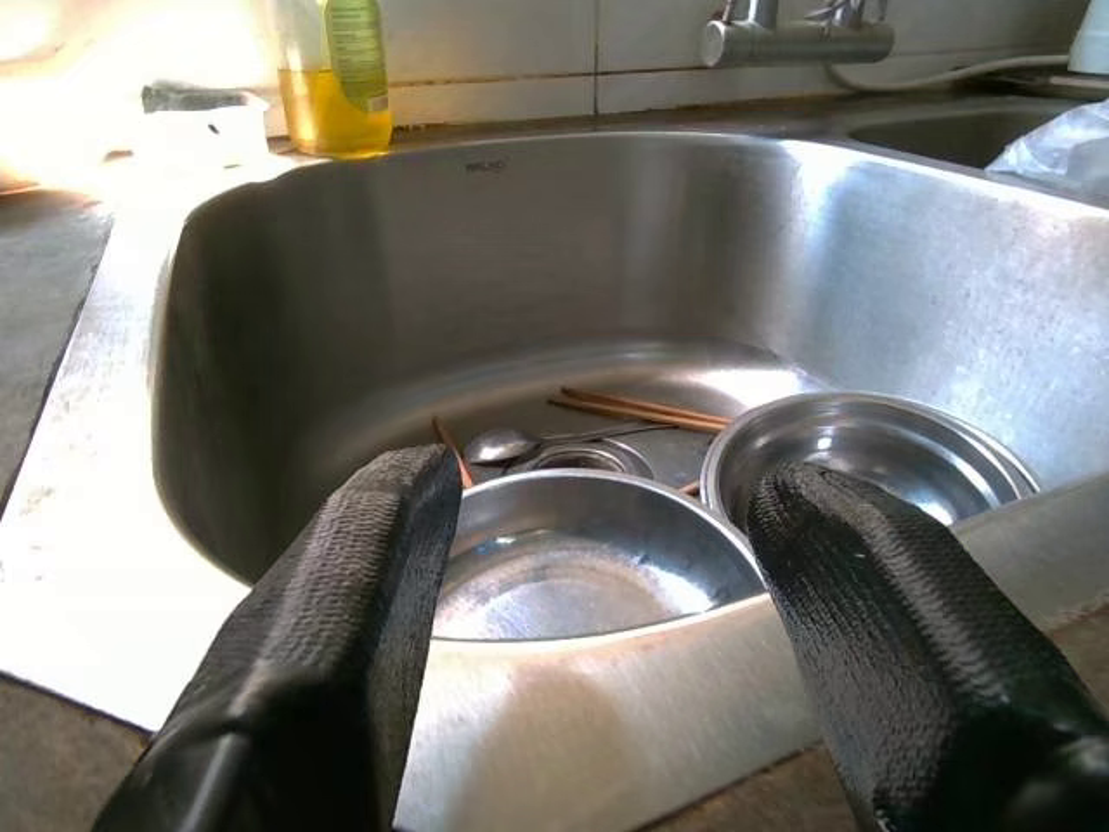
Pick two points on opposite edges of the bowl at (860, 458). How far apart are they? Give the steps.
Actual size ≈ 15.5 cm
Endpoints: (703, 463), (1012, 455)
Size in pixels = sqrt((1012 - 703)^2 + (463 - 455)^2) = 309 px
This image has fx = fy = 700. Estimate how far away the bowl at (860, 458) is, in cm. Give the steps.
Depth = focal length * actual size / size in pixels = 700 * 15.5 / 309 = 35.1 cm
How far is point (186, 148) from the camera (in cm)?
41.4
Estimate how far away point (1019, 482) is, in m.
0.340
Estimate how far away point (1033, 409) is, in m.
0.410
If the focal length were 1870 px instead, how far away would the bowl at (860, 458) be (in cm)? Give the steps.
Depth = focal length * actual size / size in pixels = 1870 * 15.5 / 309 = 93.8 cm
